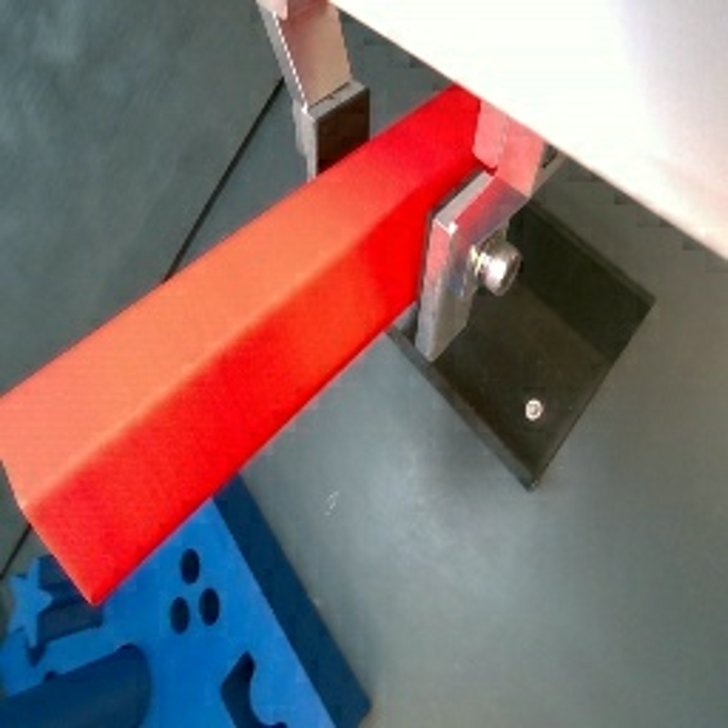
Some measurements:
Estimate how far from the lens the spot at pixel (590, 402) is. From the lens, the spot at pixel (590, 402) is about 28.1 cm away.
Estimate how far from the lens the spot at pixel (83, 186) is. From the lens, the spot at pixel (83, 186) is about 38.1 cm away.
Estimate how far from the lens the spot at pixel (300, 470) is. From the lens, the spot at pixel (300, 470) is about 35.1 cm away.
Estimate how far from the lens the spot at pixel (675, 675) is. From the lens, the spot at pixel (675, 675) is about 24.8 cm away.
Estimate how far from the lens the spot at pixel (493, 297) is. From the lens, the spot at pixel (493, 297) is about 30.6 cm away.
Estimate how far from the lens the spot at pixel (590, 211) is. From the lens, the spot at pixel (590, 211) is about 29.7 cm away.
